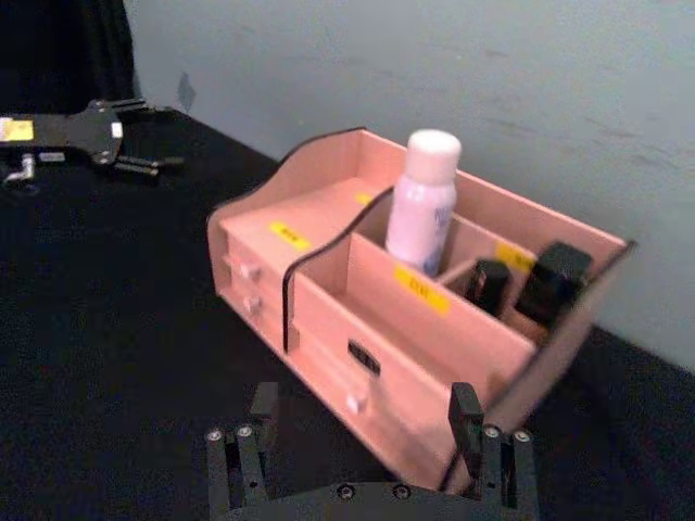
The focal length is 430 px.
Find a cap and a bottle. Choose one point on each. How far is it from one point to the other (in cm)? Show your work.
Cap: at (432, 156), depth ≈ 27.3 cm
Bottle: at (426, 190), depth ≈ 28.6 cm
Gap in the image plane ≈ 2.0 cm
Depth gap = 28.6 - 27.3 = 1.3 cm
Straight-line distance = √(gap in the image plane² + depth gap²) = √(2.0² + 1.3²) = 2.4 cm
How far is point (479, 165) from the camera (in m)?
0.46
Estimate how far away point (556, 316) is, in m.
0.26
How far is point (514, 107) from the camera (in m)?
0.41
